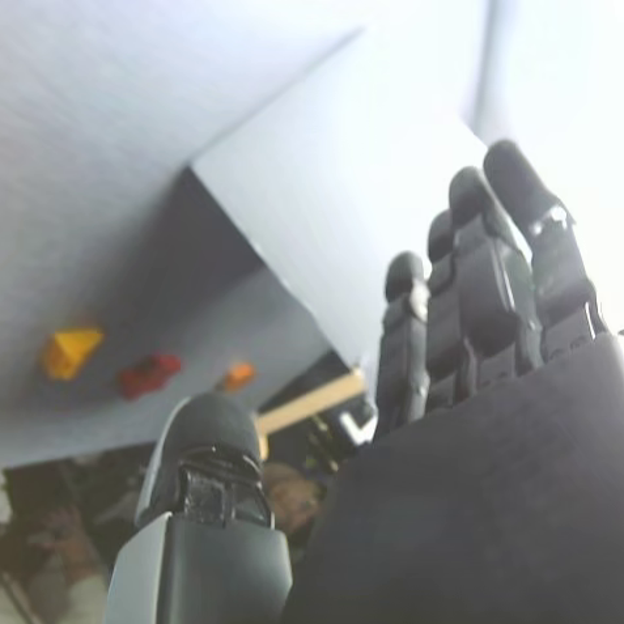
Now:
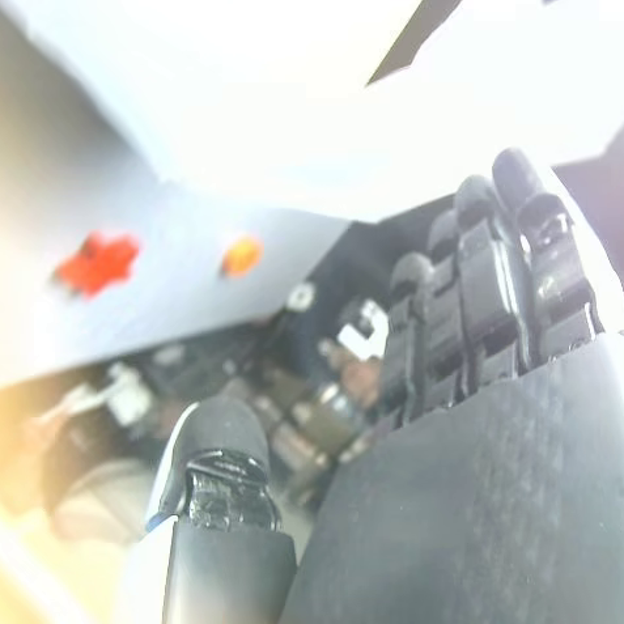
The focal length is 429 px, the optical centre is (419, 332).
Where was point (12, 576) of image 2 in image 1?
out of view
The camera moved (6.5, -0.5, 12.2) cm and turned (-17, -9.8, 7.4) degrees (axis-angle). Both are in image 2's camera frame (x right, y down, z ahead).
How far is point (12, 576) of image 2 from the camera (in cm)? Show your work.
In image 1: out of view, so can't triangulate
Depth ~ 45.5 cm
